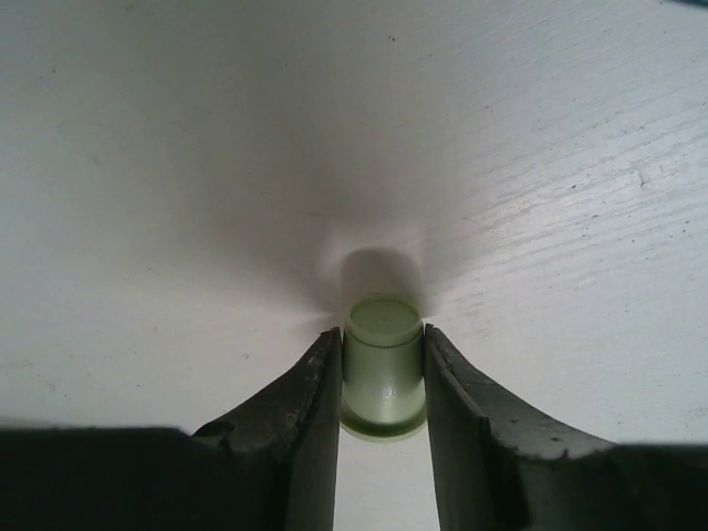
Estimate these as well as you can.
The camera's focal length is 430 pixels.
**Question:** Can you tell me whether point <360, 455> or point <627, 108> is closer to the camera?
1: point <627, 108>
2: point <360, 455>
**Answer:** 1

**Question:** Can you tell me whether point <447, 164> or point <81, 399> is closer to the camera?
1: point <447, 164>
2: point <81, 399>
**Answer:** 1

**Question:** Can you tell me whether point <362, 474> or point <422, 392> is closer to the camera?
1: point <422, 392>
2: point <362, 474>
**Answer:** 1

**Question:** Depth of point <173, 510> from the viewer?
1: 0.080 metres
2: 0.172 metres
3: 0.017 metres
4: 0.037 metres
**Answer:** 4

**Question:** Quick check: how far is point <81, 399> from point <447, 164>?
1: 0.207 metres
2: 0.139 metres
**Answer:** 1

